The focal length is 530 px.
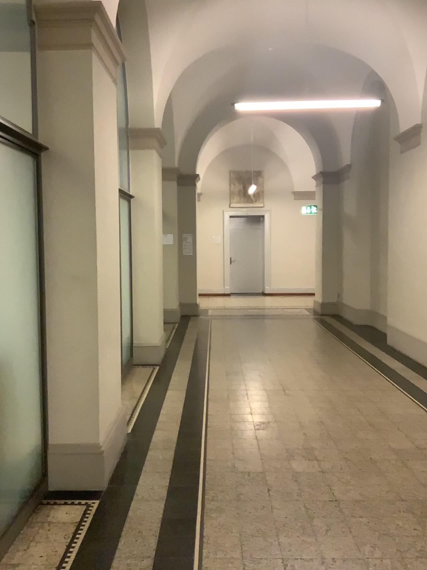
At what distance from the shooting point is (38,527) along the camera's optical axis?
296 centimetres

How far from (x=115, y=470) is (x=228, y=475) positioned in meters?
0.77

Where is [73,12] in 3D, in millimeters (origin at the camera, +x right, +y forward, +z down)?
(-863, 3217, -1675)

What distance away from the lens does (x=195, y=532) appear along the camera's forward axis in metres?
2.91

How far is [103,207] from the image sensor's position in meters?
3.58

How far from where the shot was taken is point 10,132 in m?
2.72

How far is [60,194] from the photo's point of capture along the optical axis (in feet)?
11.0

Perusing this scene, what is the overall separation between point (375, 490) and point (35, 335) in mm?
2380

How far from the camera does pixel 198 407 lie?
16.5 feet

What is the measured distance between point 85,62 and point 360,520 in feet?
10.5

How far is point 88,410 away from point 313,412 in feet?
7.20

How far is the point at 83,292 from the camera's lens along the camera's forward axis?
348 cm

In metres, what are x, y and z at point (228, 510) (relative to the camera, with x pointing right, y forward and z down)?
(0.08, 3.14, 1.31)

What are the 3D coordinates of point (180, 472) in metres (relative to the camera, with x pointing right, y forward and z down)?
(-0.22, 3.65, 1.27)

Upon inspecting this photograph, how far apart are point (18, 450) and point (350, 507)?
1979 mm

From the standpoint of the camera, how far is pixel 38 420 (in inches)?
136

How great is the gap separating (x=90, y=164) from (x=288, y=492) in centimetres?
243

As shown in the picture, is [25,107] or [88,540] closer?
[88,540]

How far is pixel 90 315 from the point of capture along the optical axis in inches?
138
